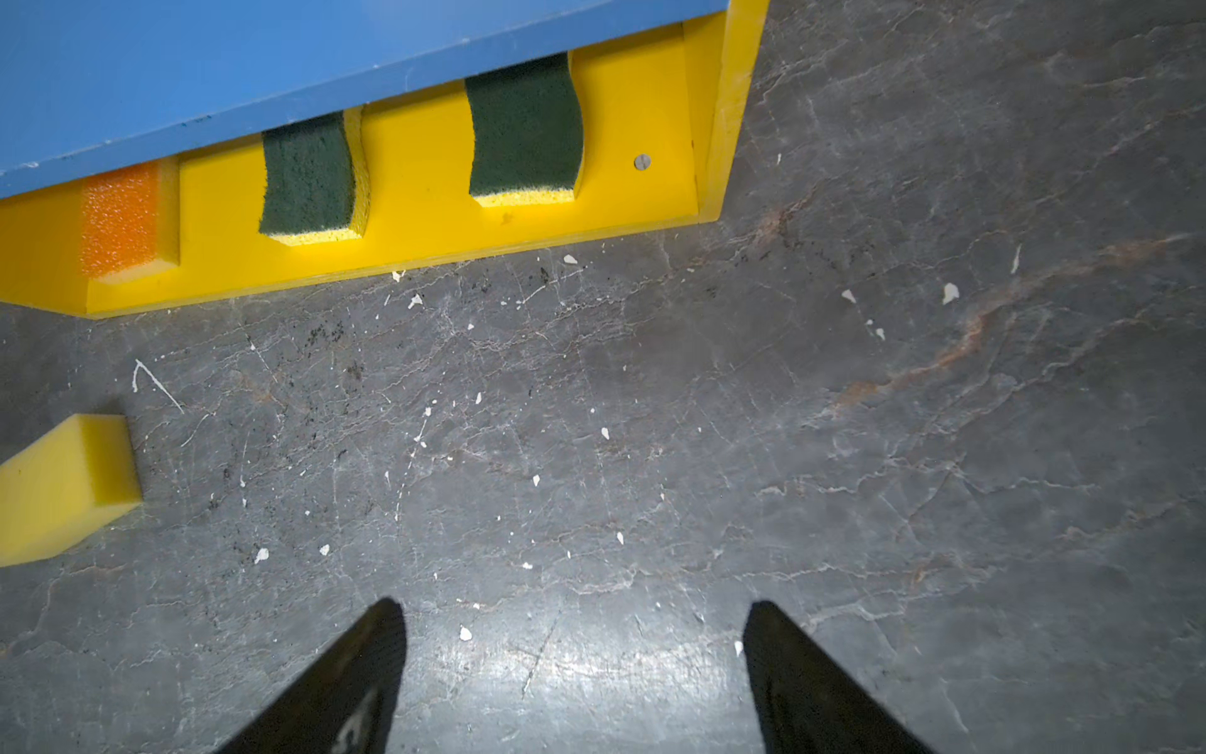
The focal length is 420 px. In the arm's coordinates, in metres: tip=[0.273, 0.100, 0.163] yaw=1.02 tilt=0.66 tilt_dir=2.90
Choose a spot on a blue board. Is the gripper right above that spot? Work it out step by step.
Blue board: at (132, 82)
Spot straight below the gripper: (634, 513)
Error right in the picture ≈ -0.178 m
Error up in the picture ≈ 0.170 m
Picture right, in the arm's axes = (cos(yaw), sin(yaw)) = (cos(1.02), sin(1.02)) = (0.523, 0.852)
Picture up, in the arm's axes = (-sin(yaw), cos(yaw)) = (-0.852, 0.523)
Move = error right * picture right + error up * picture up = -0.178 * (0.523, 0.852) + 0.170 * (-0.852, 0.523) = (-0.238, -0.063) m
Goal = tip + move = (0.273, 0.100) + (-0.238, -0.063) = (0.035, 0.037) m
Length of the move = sqrt((-0.238)^2 + (-0.063)^2) = 0.246 m
Lined up (within 0.02 m)? 0.246 >= 0.02, so no
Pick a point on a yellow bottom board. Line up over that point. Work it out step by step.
Yellow bottom board: at (429, 226)
Spot straight below the gripper: (634, 513)
Error right in the picture ≈ -0.130 m
Error up in the picture ≈ 0.173 m
Picture right, in the arm's axes = (cos(yaw), sin(yaw)) = (cos(1.02), sin(1.02)) = (0.523, 0.852)
Picture up, in the arm's axes = (-sin(yaw), cos(yaw)) = (-0.852, 0.523)
Move = error right * picture right + error up * picture up = -0.130 * (0.523, 0.852) + 0.173 * (-0.852, 0.523) = (-0.215, -0.020) m
Goal = tip + move = (0.273, 0.100) + (-0.215, -0.020) = (0.058, 0.080) m
Length of the move = sqrt((-0.215)^2 + (-0.020)^2) = 0.216 m
Already lined up (within 0.02 m)? 0.216 >= 0.02, so no
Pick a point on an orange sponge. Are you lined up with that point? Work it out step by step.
Orange sponge: at (132, 197)
Spot straight below the gripper: (634, 513)
Error right in the picture ≈ -0.370 m
Error up in the picture ≈ 0.215 m
Picture right, in the arm's axes = (cos(yaw), sin(yaw)) = (cos(1.02), sin(1.02)) = (0.523, 0.852)
Picture up, in the arm's axes = (-sin(yaw), cos(yaw)) = (-0.852, 0.523)
Move = error right * picture right + error up * picture up = -0.370 * (0.523, 0.852) + 0.215 * (-0.852, 0.523) = (-0.377, -0.203) m
Goal = tip + move = (0.273, 0.100) + (-0.377, -0.203) = (-0.104, -0.103) m
Length of the move = sqrt((-0.377)^2 + (-0.203)^2) = 0.428 m
Lined up (within 0.02 m)? 0.428 >= 0.02, so no
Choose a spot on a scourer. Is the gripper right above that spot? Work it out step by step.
Scourer: at (525, 108)
Spot straight below the gripper: (634, 513)
Error right in the picture ≈ -0.053 m
Error up in the picture ≈ 0.221 m
Picture right, in the arm's axes = (cos(yaw), sin(yaw)) = (cos(1.02), sin(1.02)) = (0.523, 0.852)
Picture up, in the arm's axes = (-sin(yaw), cos(yaw)) = (-0.852, 0.523)
Move = error right * picture right + error up * picture up = -0.053 * (0.523, 0.852) + 0.221 * (-0.852, 0.523) = (-0.216, 0.070) m
Goal = tip + move = (0.273, 0.100) + (-0.216, 0.070) = (0.057, 0.170) m
Length of the move = sqrt((-0.216)^2 + 0.070^2) = 0.227 m
Lined up (within 0.02 m)? 0.227 >= 0.02, so no
